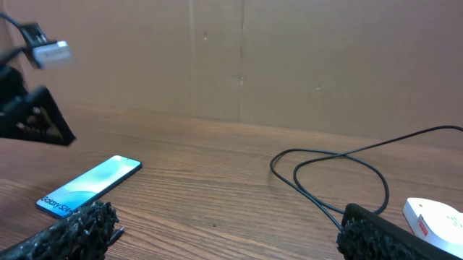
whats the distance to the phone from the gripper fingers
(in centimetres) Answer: 37.9 cm
